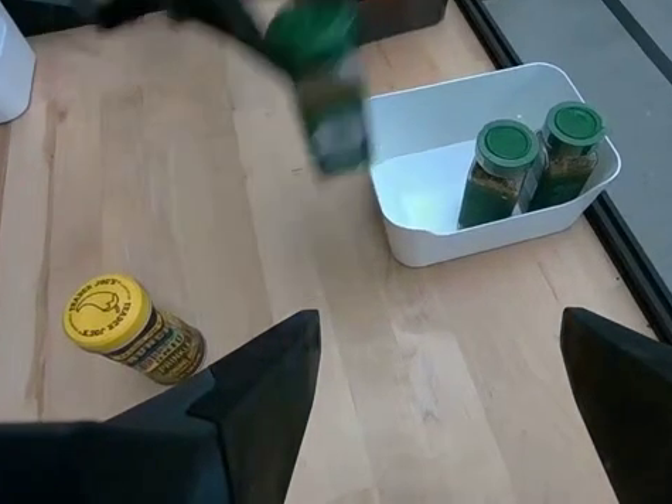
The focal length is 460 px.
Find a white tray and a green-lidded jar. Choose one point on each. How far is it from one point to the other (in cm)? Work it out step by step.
White tray: pixel (429, 119), depth ≈ 43.2 cm
Green-lidded jar: pixel (508, 145), depth ≈ 33.2 cm
Gap in the image plane ≈ 6.8 cm
Depth gap = 43.2 − 33.2 = 10.0 cm
Total distance = √(gap in the image plane² + depth gap²) = √(6.8² + 10.0²) = 12.1 cm
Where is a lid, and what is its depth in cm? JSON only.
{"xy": [108, 307], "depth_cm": 27.8}
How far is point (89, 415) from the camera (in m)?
0.353
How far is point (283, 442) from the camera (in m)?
0.082
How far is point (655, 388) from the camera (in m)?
0.073
